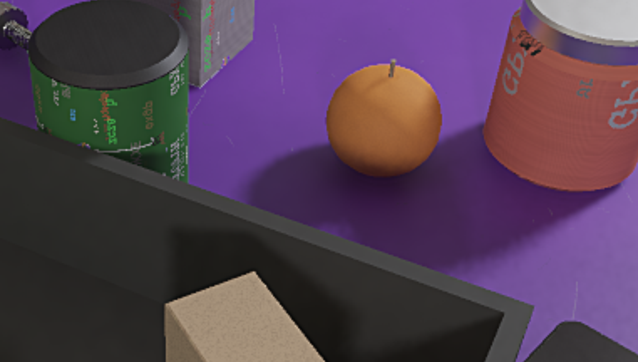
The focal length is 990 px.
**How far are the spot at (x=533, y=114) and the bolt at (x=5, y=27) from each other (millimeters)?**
Roughly 327 millimetres

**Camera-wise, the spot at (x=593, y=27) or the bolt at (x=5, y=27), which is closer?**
The spot at (x=593, y=27)

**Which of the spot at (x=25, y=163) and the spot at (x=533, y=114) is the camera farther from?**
The spot at (x=533, y=114)

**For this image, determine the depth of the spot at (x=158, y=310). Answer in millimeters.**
Roughly 464 millimetres

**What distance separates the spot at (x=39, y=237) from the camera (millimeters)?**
Roughly 478 millimetres

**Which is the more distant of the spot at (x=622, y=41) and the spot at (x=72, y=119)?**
The spot at (x=622, y=41)

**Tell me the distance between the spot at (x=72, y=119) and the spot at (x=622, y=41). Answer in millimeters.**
Roughly 268 millimetres

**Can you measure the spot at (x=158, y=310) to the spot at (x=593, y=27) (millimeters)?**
Roughly 256 millimetres

